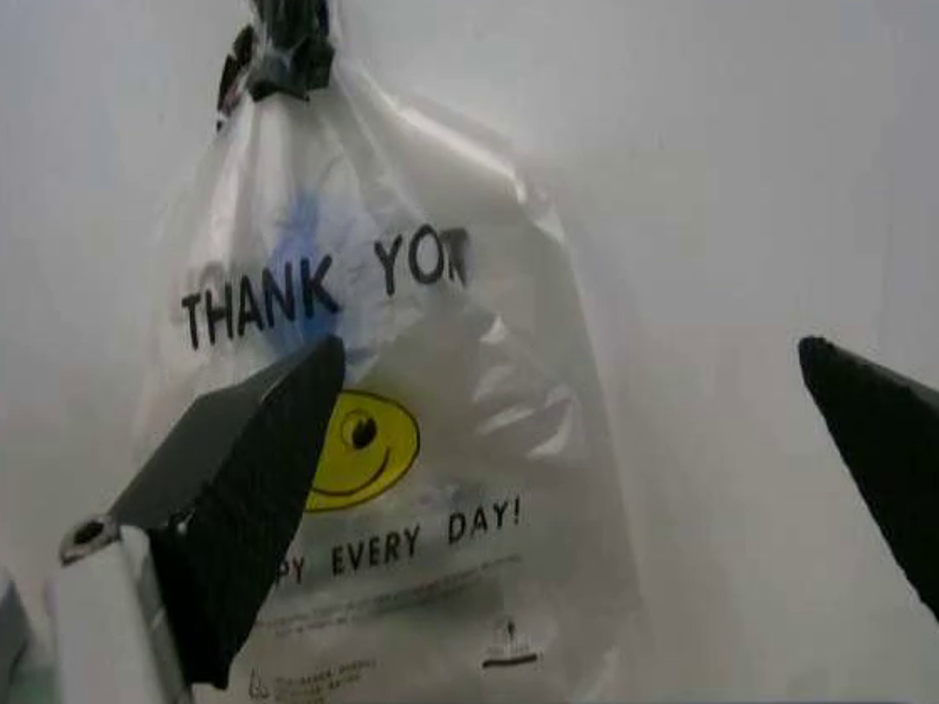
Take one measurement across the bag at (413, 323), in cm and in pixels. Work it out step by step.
Actual span ≈ 31.7 cm
Endpoints: (148, 373), (576, 293)
Apparent span = √((576 − 148)² + (373 − 293)²) = 435 px
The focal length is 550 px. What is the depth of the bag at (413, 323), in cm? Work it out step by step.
Distance from the camera = focal length × actual span / apparent span = 550 × 31.7 / 435 = 40.1 cm
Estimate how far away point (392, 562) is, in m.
0.414
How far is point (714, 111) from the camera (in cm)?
36.2
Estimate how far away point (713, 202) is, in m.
0.372
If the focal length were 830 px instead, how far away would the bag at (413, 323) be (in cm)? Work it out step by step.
Distance from the camera = focal length × actual span / apparent span = 830 × 31.7 / 435 = 60.5 cm
